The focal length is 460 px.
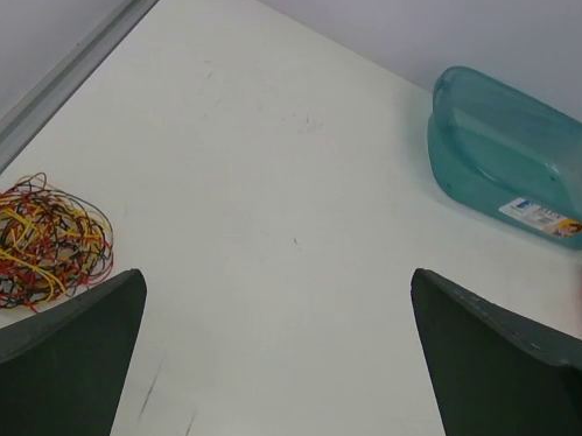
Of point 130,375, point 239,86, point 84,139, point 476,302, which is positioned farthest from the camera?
point 239,86

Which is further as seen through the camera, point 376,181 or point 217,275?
point 376,181

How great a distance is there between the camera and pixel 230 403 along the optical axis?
0.391m

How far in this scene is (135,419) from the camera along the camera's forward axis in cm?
35.7

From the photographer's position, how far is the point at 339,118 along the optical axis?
0.674 metres

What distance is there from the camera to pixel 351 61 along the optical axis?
0.772 meters

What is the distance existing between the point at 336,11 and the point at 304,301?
510mm

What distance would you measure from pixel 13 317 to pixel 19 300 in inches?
0.58

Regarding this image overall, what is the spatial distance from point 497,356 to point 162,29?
0.651m

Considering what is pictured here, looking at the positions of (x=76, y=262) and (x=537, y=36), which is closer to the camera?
(x=76, y=262)

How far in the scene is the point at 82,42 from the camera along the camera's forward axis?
0.598 metres

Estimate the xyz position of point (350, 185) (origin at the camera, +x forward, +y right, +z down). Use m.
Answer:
(0.601, 0.077, -0.042)

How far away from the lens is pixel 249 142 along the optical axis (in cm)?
57.4

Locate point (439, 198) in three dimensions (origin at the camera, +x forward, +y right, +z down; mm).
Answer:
(660, 212, -27)

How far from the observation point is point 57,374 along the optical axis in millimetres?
91

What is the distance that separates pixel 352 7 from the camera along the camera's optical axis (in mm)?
742

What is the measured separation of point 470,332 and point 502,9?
731 mm

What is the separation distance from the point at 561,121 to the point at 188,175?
0.655 meters

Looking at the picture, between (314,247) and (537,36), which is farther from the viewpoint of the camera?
(537,36)

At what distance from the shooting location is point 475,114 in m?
0.786

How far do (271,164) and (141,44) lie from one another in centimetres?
23.8

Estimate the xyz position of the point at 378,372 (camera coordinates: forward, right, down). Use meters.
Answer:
(0.466, 0.089, 0.158)

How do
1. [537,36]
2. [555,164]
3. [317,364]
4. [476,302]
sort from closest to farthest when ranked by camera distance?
[476,302]
[317,364]
[537,36]
[555,164]
